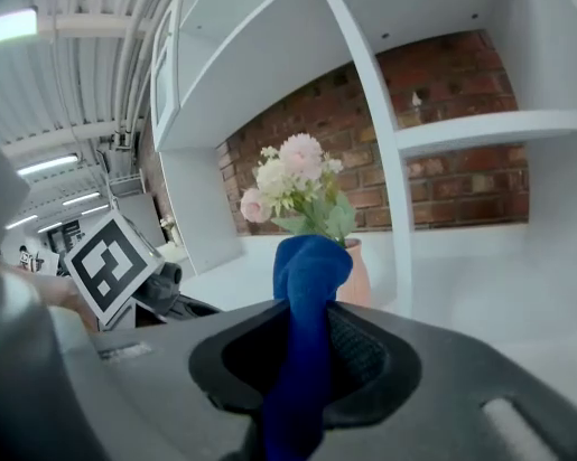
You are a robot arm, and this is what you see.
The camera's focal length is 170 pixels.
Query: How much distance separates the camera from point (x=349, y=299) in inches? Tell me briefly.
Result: Point (x=349, y=299) sits about 9.5 in away.
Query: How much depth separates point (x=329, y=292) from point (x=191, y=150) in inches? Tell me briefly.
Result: Just about 20.0 in.
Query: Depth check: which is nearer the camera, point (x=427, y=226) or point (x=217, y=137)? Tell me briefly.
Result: Point (x=427, y=226), I think.
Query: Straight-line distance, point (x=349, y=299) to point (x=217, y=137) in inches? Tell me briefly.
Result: It's about 27.2 in.
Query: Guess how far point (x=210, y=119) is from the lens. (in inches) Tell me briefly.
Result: Its depth is about 17.0 in.
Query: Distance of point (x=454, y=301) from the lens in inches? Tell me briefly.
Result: The depth is 7.1 in.
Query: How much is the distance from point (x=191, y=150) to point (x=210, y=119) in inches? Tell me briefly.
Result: Somewhere around 9.7 in.
